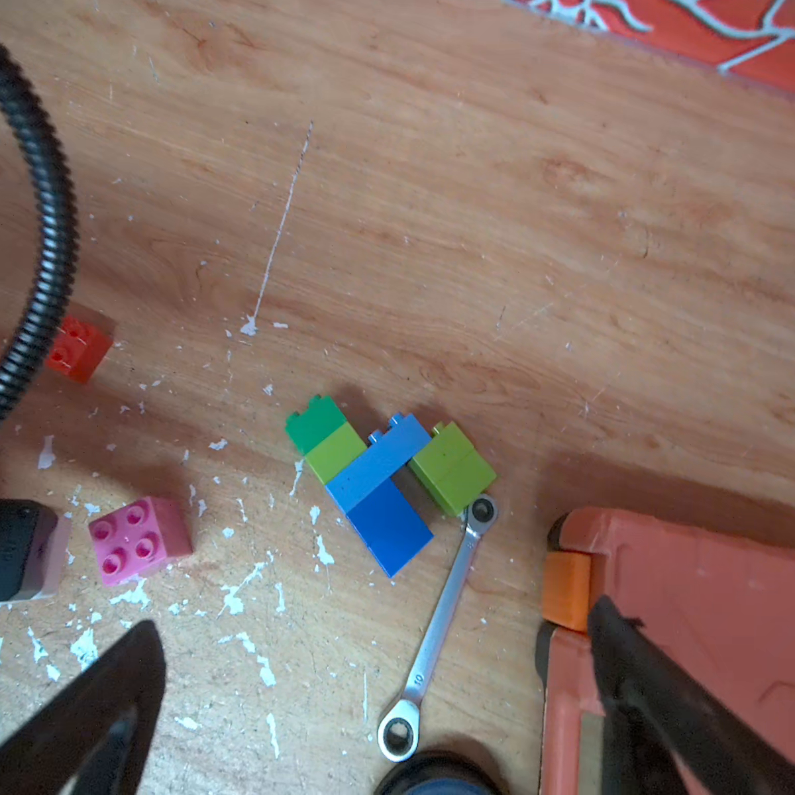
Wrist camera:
From the camera's view, which side of the pink brick seen at (139, 534), left or right, is farther from the gripper? -> Left.
Would the pink brick seen at (139, 534) mostly fit inside a crop of the image's left half? -> Yes.
Would turning the camera right reduce the error in centring the red lego seen at (81, 343)? -> No.
